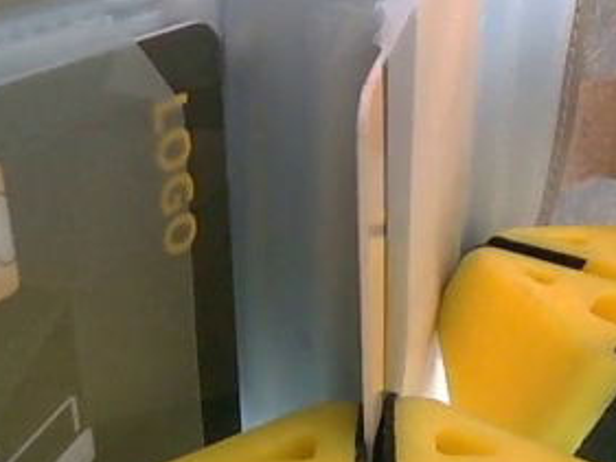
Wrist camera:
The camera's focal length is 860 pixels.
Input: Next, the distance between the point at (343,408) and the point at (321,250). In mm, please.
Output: 17 mm
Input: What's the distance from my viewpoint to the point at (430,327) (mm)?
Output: 129 mm
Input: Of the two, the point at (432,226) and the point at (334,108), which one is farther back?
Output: the point at (432,226)
